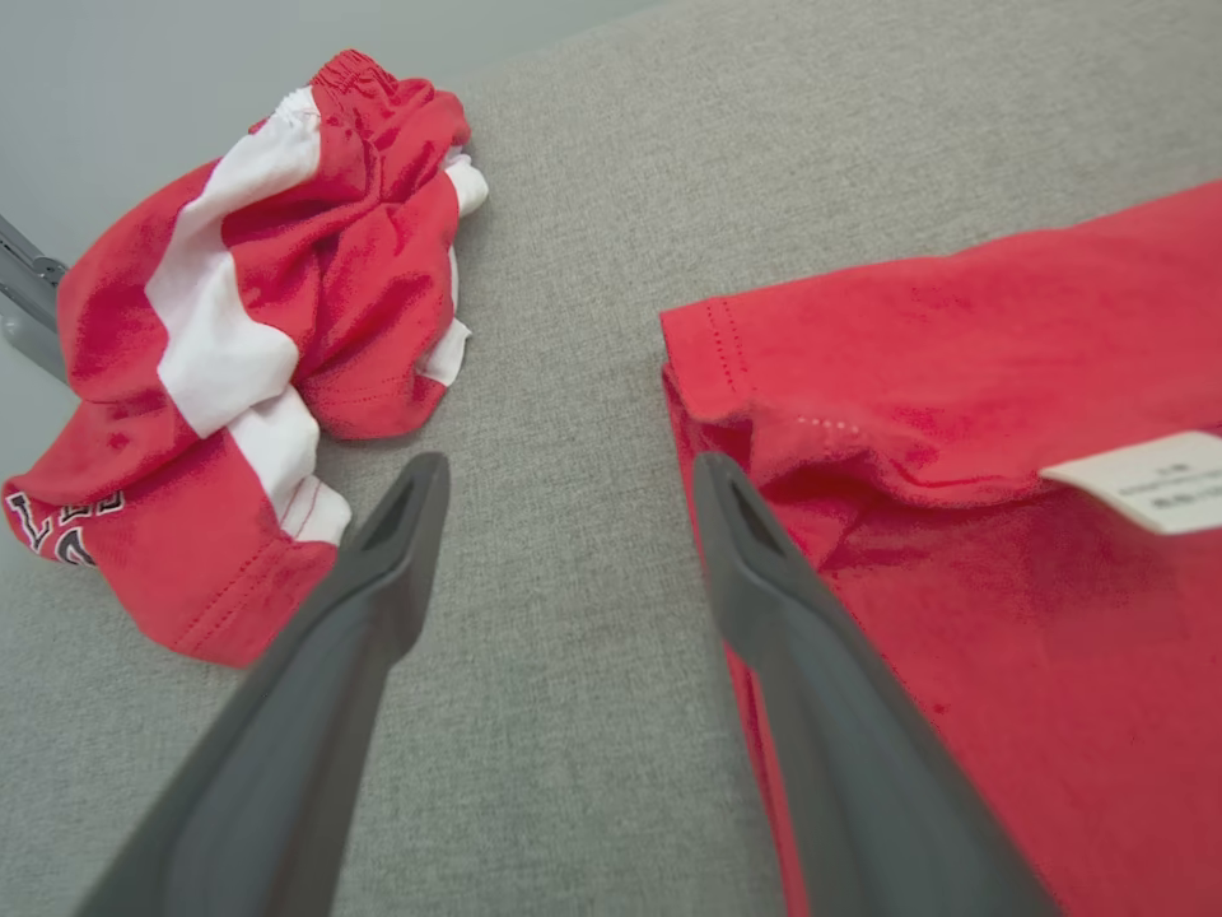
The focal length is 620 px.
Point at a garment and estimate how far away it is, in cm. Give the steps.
Pixel: (257, 320)
Edges: (104, 235), (401, 432)
Span in pixels = √((401 - 104)² + (432 - 235)²) = 356 px
True span ≈ 10.9 cm
Depth = focal length · true span / span in pixels = 620 · 10.9 / 356 = 19.0 cm
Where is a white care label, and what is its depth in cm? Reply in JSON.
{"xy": [1185, 482], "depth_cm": 9.2}
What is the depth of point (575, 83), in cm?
29.9
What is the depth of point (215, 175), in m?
0.197
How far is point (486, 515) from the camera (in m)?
0.177
